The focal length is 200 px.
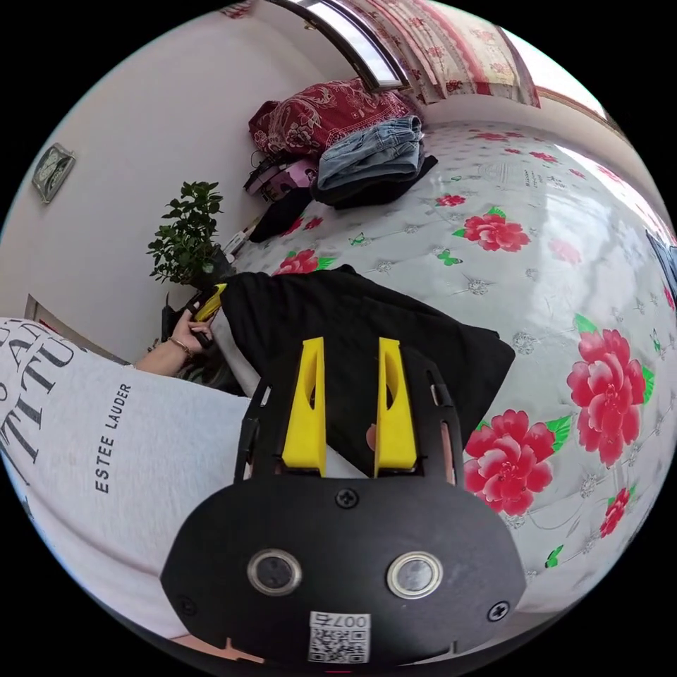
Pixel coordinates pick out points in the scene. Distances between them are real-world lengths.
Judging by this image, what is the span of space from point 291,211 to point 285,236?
0.15 metres

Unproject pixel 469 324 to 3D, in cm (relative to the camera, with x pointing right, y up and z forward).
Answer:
(19.1, 3.1, 25.5)

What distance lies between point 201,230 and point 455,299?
0.89 meters

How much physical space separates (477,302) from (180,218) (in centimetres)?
102.0

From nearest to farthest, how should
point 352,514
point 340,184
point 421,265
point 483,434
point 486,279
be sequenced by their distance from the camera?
point 352,514
point 483,434
point 486,279
point 421,265
point 340,184

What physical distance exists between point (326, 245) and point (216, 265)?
456 mm

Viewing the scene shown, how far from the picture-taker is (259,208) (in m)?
1.00

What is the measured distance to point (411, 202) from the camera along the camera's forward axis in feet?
1.50

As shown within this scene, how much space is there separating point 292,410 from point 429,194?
65.6 centimetres

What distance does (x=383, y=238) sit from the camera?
432 millimetres

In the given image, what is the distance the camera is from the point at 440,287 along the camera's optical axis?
1.003 feet

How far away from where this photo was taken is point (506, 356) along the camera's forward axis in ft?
0.68

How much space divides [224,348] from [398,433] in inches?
24.46

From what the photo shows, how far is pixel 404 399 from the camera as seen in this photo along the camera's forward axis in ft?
0.26

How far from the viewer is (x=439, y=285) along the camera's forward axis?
30.8 centimetres

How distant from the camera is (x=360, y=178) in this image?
427 mm

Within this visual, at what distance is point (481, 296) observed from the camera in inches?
10.32

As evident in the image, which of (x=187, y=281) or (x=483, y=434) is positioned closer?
(x=483, y=434)

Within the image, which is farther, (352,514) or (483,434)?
(483,434)

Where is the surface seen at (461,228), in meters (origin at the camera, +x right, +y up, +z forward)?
(0.265, 0.256, 0.338)

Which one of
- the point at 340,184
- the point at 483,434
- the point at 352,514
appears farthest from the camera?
the point at 340,184

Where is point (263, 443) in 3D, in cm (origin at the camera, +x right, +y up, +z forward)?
(-2.8, -3.5, 6.4)

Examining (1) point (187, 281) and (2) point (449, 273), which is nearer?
(2) point (449, 273)
